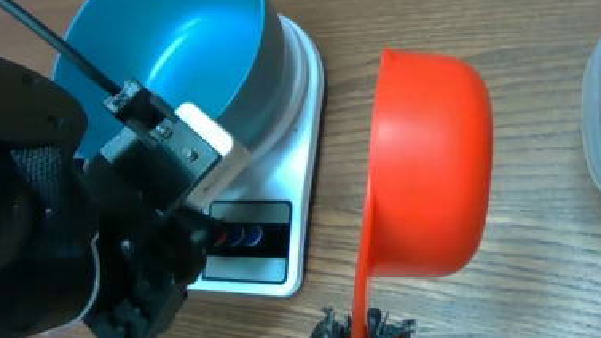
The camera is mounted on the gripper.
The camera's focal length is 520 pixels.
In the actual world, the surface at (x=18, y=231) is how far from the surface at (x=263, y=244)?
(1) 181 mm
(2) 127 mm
(1)

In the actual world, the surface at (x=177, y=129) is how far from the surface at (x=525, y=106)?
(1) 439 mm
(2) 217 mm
(2)

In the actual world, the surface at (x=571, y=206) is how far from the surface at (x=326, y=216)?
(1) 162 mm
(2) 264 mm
(1)

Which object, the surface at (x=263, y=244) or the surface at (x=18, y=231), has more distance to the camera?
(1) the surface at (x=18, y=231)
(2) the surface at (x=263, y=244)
(2)

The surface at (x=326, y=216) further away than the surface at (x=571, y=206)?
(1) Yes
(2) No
(1)

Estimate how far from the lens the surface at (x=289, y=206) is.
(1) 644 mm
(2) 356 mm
(2)

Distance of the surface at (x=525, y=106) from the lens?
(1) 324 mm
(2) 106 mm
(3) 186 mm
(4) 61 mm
(1)

